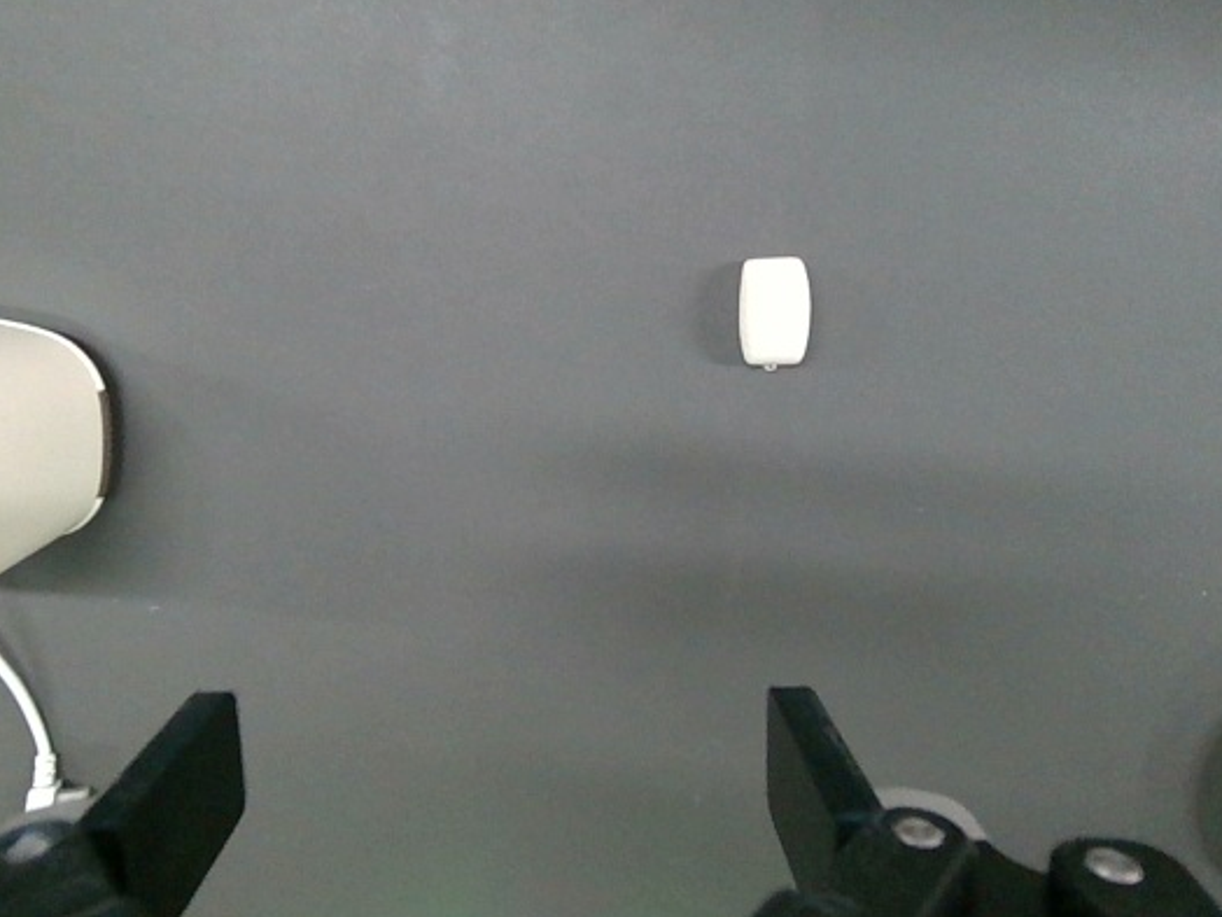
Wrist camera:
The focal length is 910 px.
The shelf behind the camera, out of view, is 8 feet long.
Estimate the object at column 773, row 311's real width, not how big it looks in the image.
4.1cm
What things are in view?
Small white object, pale rounded object, white cable, black gripper fingers
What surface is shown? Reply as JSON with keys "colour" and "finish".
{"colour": "grey", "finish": "plain"}
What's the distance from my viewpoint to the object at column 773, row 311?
51.4cm
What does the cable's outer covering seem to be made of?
It seems to be made of plastic or rubber.
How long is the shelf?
The shelf is 8 feet long.
